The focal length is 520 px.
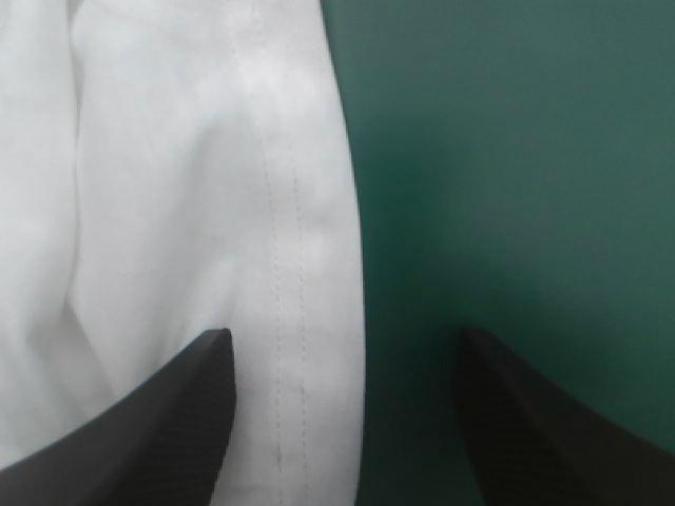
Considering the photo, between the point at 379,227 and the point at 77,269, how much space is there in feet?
0.23

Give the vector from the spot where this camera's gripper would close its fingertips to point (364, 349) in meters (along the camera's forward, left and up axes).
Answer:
(0.004, -0.005, 0.003)

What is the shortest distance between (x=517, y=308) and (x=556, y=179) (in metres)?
0.03

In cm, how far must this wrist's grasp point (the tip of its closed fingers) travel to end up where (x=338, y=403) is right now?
1.2

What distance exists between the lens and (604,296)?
11.9 centimetres

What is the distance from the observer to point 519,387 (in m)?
0.09

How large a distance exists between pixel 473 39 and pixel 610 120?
3.4 centimetres

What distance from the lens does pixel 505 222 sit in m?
0.12

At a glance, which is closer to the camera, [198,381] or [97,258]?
[198,381]

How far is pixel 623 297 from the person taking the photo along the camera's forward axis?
0.12m

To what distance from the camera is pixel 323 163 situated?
0.397 ft

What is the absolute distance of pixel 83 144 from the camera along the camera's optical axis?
0.12 m

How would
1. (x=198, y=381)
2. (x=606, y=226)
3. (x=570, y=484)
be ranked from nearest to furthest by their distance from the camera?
1. (x=570, y=484)
2. (x=198, y=381)
3. (x=606, y=226)

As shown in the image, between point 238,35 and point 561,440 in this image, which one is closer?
point 561,440

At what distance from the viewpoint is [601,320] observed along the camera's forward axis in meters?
0.12

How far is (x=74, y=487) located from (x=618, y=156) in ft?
0.38

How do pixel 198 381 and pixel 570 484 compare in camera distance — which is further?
pixel 198 381

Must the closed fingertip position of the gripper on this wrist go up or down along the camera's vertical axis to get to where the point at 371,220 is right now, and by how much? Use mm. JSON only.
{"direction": "up", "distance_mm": 34}

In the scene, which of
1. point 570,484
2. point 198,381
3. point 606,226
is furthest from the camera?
point 606,226

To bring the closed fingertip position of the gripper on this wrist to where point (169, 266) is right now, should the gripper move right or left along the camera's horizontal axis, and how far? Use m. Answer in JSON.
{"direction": "left", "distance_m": 0.040}

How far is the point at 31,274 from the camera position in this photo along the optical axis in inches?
4.58

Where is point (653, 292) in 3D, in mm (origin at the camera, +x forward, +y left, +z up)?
(118, -71, -14)

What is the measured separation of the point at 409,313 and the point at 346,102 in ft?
0.17

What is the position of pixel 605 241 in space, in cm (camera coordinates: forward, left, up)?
(11.7, -6.0, -0.3)

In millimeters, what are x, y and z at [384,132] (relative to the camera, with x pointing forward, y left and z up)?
(119, -11, 22)

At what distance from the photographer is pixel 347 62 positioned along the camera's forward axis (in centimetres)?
11.8

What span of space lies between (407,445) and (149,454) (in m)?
0.07
